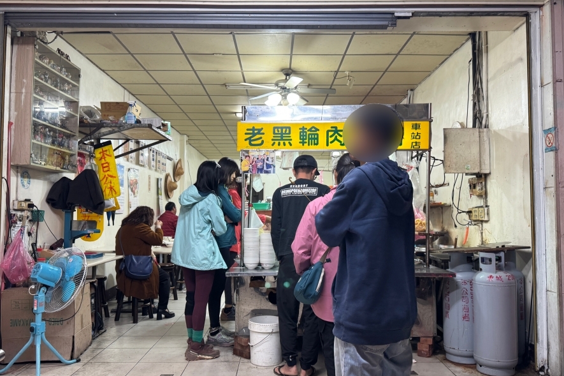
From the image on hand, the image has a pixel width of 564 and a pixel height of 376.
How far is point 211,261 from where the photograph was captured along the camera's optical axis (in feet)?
11.2

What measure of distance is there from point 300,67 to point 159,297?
3500mm

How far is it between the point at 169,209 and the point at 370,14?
4.56m

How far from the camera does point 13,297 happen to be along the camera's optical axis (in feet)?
10.6

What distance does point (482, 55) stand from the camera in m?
4.41

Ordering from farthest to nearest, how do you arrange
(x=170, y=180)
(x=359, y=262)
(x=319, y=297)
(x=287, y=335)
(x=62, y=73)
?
(x=170, y=180), (x=62, y=73), (x=287, y=335), (x=319, y=297), (x=359, y=262)

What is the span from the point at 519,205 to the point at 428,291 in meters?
1.09

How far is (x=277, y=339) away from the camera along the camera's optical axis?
3.29 metres

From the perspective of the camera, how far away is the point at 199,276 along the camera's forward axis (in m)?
3.46

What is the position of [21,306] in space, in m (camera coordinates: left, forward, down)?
(2.09, 3.22, 0.95)

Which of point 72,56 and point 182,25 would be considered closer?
point 182,25

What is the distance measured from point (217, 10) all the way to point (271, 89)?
3.22 m

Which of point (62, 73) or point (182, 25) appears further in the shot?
point (62, 73)

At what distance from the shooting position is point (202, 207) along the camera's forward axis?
3515mm

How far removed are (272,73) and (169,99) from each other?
7.03ft

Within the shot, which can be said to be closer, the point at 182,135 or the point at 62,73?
the point at 62,73

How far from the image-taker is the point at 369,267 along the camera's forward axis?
1575 mm

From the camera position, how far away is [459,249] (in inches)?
144

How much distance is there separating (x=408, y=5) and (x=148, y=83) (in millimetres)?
4231

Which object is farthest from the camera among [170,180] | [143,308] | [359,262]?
[170,180]

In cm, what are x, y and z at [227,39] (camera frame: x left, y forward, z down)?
(61, 465, -167)

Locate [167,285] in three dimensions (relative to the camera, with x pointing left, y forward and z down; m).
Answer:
(1.42, 5.00, 1.20)

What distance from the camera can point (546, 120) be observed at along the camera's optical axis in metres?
3.15
